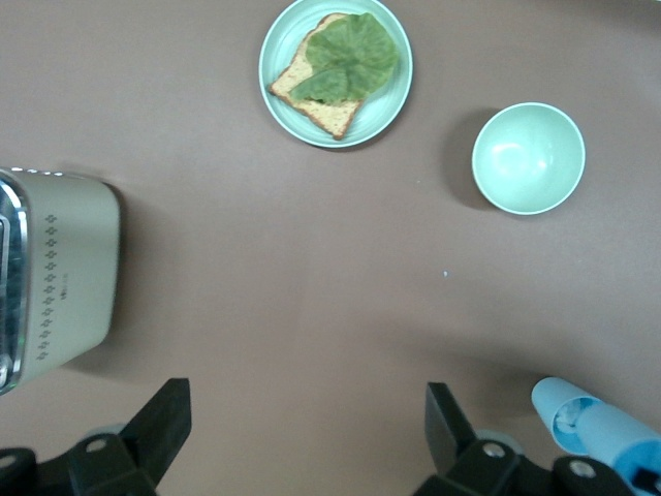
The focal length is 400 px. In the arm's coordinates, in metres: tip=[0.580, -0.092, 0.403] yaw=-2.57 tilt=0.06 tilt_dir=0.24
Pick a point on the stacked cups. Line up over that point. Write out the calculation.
Stacked cups: at (595, 417)
Going straight down, the gripper lands at: (343, 276)
Gap right in the image ≈ 0.280 m
Gap up in the image ≈ -0.143 m
Image right, in the arm's axes = (cos(yaw), sin(yaw)) = (cos(-2.57), sin(-2.57)) = (-0.841, -0.541)
Image up, in the arm's axes = (-sin(yaw), cos(yaw)) = (0.541, -0.841)
Move = gap right × image right + gap up × image up = 0.280 × (-0.841, -0.541) + (-0.143) × (0.541, -0.841) = (-0.313, -0.031) m
Goal = tip + move = (0.580, -0.092) + (-0.313, -0.031) = (0.267, -0.123) m
Distance to move = √((-0.313)² + (-0.031)²) = 0.315 m
Lined up to begin with (within 0.02 m)? 0.315 ≥ 0.02, so no
